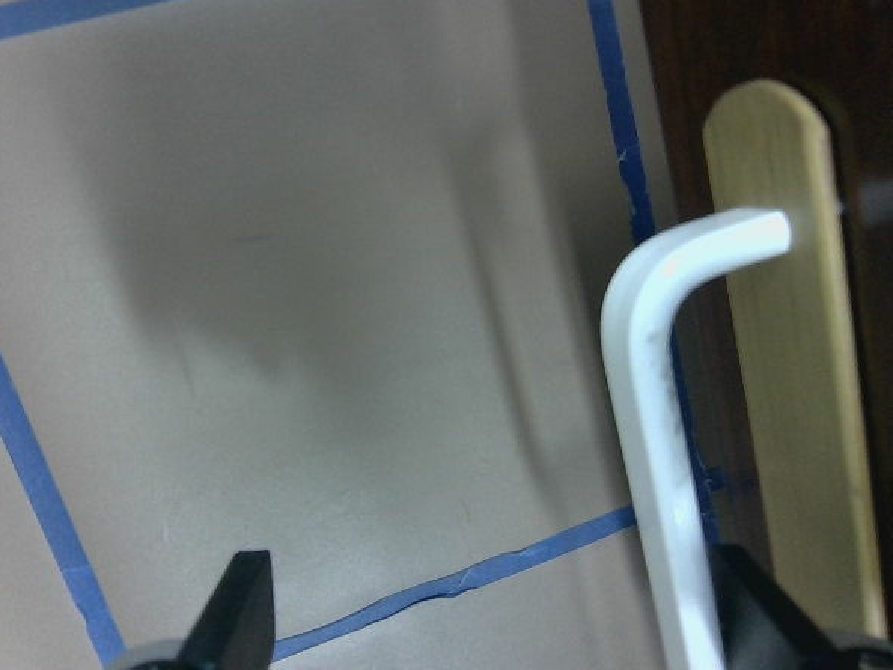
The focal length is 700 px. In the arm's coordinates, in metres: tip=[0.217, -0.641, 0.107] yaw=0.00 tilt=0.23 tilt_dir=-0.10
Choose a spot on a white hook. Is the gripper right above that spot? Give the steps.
White hook: at (663, 399)
Going straight down, the gripper lands at: (396, 424)
Offset right in the picture ≈ 0.046 m
Offset up in the picture ≈ 0.034 m
Picture right, in the arm's axes = (cos(yaw), sin(yaw)) = (cos(0.00), sin(0.00)) = (1.000, 0.000)
Picture up, in the arm's axes = (-sin(yaw), cos(yaw)) = (0.000, 1.000)
Move = offset right · picture right + offset up · picture up = 0.046 · (1.000, 0.000) + 0.034 · (0.000, 1.000) = (0.046, 0.034) m
Target = tip + move = (0.217, -0.641) + (0.046, 0.034) = (0.263, -0.607) m
Length of the move = √(0.046² + 0.034²) = 0.057 m
Lined up (within 0.02 m)? 0.057 ≥ 0.02, so no
